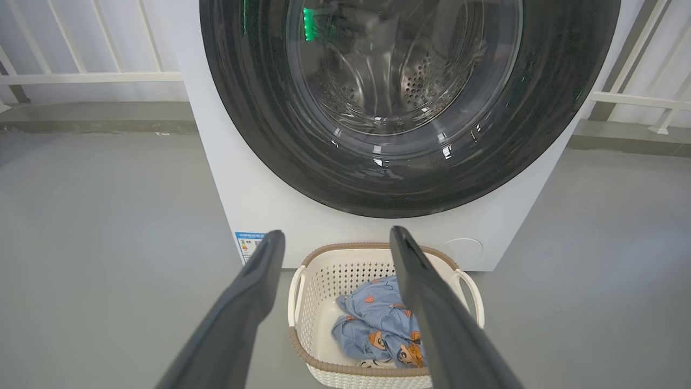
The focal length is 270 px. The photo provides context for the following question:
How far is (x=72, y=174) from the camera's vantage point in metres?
0.857

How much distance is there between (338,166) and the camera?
15.85 inches

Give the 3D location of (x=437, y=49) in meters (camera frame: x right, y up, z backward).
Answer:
(0.129, 0.195, -0.367)

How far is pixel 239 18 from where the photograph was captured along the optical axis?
298 millimetres

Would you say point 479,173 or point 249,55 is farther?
point 479,173

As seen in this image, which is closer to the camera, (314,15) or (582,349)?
(314,15)

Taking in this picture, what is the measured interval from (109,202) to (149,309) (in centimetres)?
43.5

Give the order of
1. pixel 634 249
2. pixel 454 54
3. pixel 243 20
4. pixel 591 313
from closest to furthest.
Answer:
pixel 243 20, pixel 454 54, pixel 591 313, pixel 634 249

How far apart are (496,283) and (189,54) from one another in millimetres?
705

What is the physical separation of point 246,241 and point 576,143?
143.2 cm

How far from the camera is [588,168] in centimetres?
102.4

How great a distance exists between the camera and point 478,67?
14.35 inches

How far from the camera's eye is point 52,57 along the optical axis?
3.233 ft

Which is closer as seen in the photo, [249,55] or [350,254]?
[249,55]

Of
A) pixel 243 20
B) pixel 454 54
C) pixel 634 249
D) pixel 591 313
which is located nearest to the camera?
pixel 243 20

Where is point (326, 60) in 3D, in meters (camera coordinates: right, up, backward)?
(-0.025, 0.183, -0.375)

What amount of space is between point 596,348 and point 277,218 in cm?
64.1

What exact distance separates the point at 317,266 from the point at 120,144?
3.447ft

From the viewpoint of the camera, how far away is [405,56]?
37.8 centimetres

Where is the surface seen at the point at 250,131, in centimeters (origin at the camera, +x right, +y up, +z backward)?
(-12.9, 8.1, -36.8)

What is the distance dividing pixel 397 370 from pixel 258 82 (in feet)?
1.314

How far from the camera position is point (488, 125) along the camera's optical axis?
36.7cm

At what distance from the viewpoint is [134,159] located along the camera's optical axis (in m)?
0.948
